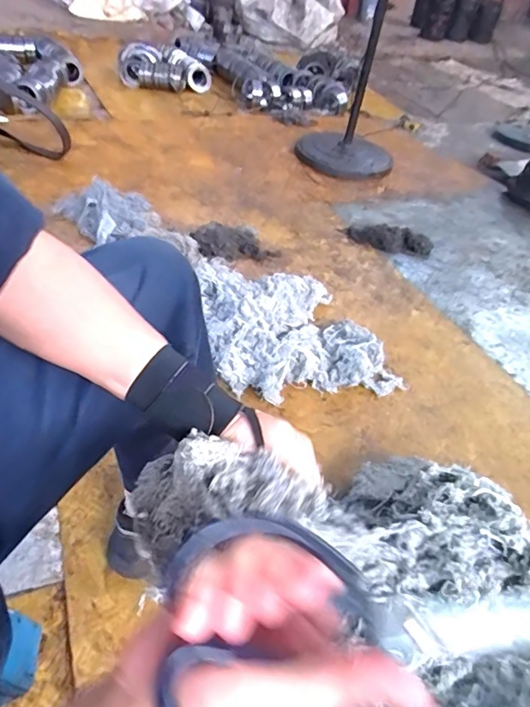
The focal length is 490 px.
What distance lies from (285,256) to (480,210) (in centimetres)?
81.2

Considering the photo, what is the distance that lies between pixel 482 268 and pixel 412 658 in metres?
1.23

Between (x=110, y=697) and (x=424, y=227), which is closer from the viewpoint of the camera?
(x=110, y=697)

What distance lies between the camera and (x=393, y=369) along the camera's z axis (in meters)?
1.14

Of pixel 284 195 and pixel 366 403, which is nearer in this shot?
pixel 366 403

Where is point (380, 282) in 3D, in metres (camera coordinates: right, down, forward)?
(0.331, -0.203, 1.406)

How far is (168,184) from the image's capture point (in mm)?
1733

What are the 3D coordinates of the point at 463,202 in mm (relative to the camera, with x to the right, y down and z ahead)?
(752, -570, 1855)

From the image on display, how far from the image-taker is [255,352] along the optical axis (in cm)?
103.9

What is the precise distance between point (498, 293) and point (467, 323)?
0.625 ft

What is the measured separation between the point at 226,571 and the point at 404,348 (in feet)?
3.37

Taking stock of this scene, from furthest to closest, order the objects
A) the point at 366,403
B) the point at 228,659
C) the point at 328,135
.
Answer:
the point at 328,135 → the point at 366,403 → the point at 228,659

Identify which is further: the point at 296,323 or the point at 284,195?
the point at 284,195

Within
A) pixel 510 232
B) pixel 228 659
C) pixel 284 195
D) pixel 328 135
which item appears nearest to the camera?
pixel 228 659

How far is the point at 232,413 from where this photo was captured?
15.32 inches

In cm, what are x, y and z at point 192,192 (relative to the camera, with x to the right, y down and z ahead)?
(-25.6, -56.9, 173.2)

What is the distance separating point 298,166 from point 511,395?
1.33 m

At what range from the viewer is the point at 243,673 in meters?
0.21

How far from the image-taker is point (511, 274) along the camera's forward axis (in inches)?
58.66

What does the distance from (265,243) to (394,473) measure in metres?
0.91

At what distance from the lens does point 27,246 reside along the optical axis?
0.35 metres

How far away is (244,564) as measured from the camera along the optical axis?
23.8 cm

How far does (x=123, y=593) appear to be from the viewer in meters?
0.71
